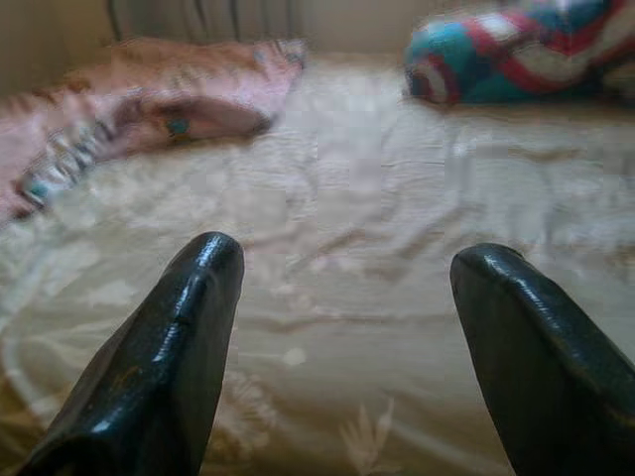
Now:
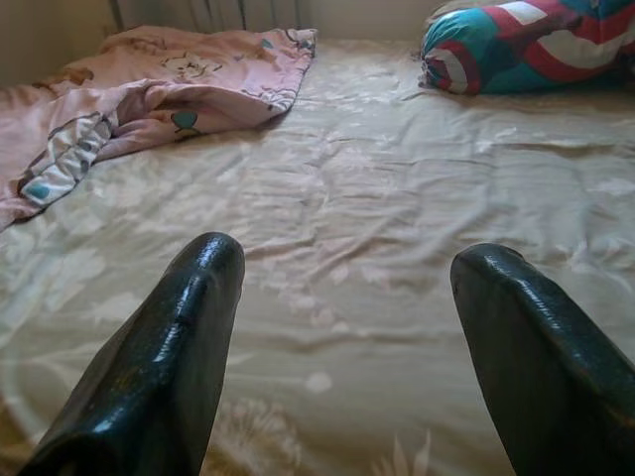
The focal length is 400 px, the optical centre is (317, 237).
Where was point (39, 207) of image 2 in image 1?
[38, 204]
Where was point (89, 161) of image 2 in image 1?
[86, 163]
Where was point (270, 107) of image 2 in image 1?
[259, 114]
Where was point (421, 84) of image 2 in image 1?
[403, 94]
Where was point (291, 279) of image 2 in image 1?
[272, 268]
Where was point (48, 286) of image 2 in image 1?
[46, 274]
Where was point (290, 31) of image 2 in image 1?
[280, 42]
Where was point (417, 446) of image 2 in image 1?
[380, 411]
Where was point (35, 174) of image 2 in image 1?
[34, 174]
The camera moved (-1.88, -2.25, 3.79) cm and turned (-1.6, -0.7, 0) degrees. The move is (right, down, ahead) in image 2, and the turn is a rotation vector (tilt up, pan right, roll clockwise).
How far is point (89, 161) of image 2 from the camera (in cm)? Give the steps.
Match in image 1: (86, 163)
Lens distortion: small
Without the rotation = (86, 163) rotated by (1.6, 0.7, 0) degrees = (91, 152)
Disparity in y = 152 − 161 = -9 px, too small to triangulate
Depth by eye ≈ 64.0 cm
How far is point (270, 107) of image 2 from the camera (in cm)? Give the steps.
Match in image 1: (259, 114)
Lens distortion: small
Without the rotation = (259, 114) rotated by (1.6, 0.7, 0) degrees = (263, 102)
Disparity in x = 263 − 270 = -7 px, too small to triangulate
Depth by eye ≈ 79.3 cm
